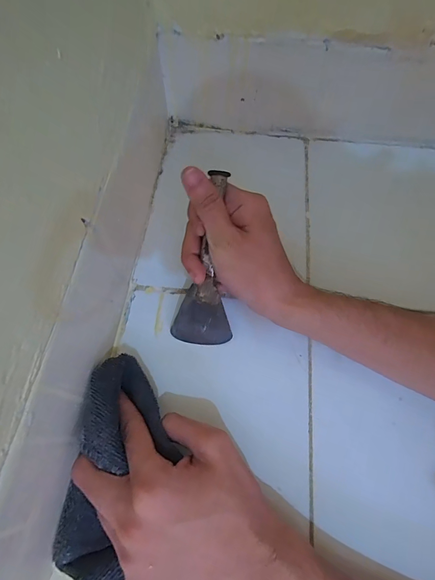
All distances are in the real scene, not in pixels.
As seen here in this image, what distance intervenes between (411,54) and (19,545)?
475mm

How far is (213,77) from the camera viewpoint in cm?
34.0

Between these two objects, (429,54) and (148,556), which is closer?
(148,556)

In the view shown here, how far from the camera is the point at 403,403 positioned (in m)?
0.270

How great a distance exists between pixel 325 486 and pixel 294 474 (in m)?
0.025

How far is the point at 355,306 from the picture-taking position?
0.811 feet

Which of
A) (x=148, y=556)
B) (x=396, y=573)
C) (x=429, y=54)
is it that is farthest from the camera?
(x=429, y=54)

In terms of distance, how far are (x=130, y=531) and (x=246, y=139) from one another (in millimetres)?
390

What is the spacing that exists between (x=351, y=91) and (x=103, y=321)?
1.079 ft

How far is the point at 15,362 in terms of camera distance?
158 millimetres

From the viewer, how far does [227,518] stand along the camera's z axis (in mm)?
193

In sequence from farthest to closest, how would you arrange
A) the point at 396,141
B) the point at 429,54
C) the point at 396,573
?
the point at 396,141
the point at 429,54
the point at 396,573

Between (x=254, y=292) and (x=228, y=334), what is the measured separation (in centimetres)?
5.3

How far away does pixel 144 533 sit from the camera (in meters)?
0.185

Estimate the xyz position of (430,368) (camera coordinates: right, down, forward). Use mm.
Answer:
(153, 57, 237)

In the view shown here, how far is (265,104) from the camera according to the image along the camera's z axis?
1.174 ft

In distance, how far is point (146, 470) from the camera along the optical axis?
19.3 centimetres

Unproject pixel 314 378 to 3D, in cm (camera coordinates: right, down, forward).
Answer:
(8.3, 7.5, 27.9)

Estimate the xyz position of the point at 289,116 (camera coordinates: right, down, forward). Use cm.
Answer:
(8.1, -19.4, 36.8)

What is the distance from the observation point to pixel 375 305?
0.820 ft

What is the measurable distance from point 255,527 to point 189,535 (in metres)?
0.040

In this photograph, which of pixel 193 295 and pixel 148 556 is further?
pixel 193 295

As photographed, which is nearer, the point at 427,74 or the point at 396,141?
the point at 427,74
